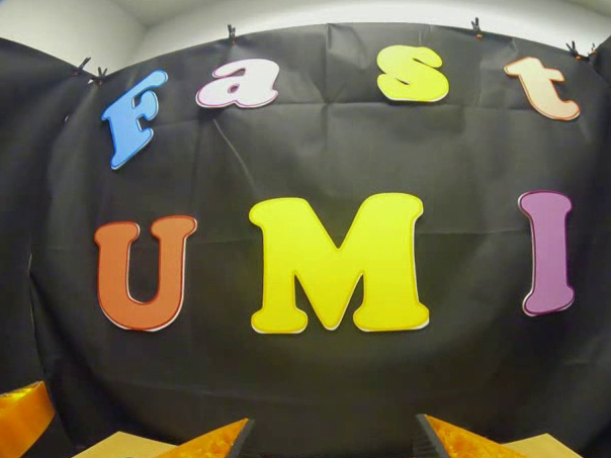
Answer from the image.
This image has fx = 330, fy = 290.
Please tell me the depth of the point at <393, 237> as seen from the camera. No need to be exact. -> I'd say 0.63 m.
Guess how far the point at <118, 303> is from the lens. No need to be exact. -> The depth is 0.70 m.
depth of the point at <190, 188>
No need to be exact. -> 0.75 m, roughly.
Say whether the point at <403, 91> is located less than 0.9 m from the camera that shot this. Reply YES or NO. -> YES
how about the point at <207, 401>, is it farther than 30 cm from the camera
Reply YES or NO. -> YES
